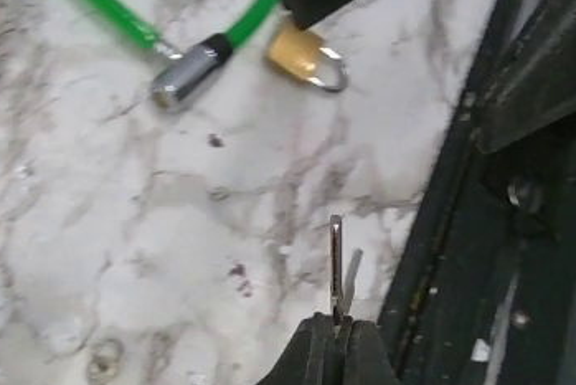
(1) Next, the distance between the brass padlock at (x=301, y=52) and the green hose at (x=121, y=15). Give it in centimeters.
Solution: 11.1 cm
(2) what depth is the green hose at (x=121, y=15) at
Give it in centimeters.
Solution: 36.0 cm
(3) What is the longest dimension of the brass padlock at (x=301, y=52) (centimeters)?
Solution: 5.8 cm
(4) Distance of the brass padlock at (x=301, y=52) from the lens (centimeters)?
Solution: 41.9 cm
